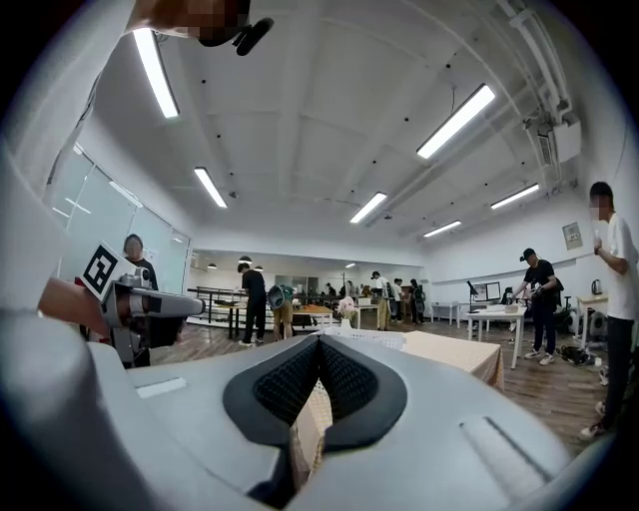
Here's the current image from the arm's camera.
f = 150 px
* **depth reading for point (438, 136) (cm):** 113
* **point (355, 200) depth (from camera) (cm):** 389
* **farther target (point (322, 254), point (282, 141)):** point (322, 254)
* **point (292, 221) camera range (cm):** 425
